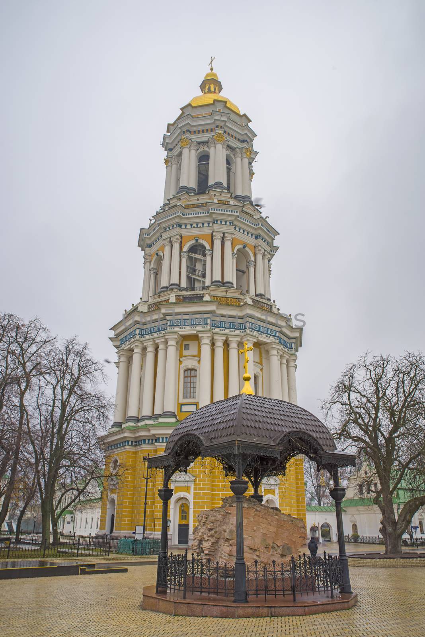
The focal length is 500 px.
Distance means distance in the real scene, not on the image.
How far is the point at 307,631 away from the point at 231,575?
2552 millimetres

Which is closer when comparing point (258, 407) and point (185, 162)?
point (258, 407)

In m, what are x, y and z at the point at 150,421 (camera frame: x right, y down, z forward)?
(-3.80, 6.25, 30.34)

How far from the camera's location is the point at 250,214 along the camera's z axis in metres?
38.5

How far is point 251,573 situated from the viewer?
10211 mm

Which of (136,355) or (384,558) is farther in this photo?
(136,355)

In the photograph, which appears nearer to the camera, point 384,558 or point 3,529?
point 384,558

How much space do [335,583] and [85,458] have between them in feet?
57.8

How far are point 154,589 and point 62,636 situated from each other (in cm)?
352

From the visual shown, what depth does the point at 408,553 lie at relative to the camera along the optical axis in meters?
23.3

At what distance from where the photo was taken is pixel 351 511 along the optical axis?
50.4 m

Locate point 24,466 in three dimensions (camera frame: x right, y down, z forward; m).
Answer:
(-8.54, 6.70, 22.55)

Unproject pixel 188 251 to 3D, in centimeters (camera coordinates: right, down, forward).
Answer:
(-179, -511, 3772)

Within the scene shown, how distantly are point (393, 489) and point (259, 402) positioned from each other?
14256 millimetres

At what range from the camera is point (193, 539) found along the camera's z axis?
1168 cm

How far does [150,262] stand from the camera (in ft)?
130

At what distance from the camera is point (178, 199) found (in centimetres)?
3841

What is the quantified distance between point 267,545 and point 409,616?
3069 millimetres

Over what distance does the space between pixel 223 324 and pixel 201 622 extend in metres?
24.3

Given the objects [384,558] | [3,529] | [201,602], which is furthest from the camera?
[3,529]

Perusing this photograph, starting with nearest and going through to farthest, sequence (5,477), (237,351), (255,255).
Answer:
1. (5,477)
2. (237,351)
3. (255,255)

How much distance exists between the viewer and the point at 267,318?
110 ft

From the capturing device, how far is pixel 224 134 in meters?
41.2
